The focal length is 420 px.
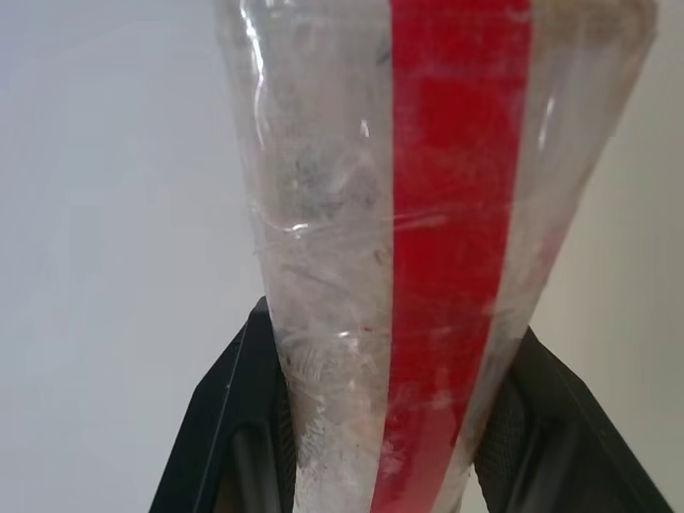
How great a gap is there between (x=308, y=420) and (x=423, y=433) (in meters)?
0.02

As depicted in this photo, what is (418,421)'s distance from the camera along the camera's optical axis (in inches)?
2.54

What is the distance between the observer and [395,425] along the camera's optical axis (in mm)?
65

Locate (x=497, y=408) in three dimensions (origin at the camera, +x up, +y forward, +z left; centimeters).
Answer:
(-2.4, 6.6, -2.5)

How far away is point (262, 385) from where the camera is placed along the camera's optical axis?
63 mm

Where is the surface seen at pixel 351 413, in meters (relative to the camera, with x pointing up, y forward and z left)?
(-0.024, 0.065, -0.001)

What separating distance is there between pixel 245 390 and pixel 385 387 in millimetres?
21

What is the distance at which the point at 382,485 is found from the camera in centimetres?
7.1

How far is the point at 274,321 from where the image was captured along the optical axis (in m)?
0.07

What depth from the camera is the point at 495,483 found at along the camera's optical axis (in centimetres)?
6.8

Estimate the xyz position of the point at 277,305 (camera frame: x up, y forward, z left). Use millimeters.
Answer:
(-7, 68, 10)

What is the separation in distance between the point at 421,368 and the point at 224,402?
29mm

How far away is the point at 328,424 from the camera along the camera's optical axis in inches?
2.64

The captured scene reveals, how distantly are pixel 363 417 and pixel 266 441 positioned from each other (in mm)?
15

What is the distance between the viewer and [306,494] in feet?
0.25

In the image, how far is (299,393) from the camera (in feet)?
0.22

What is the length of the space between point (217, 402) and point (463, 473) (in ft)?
0.15
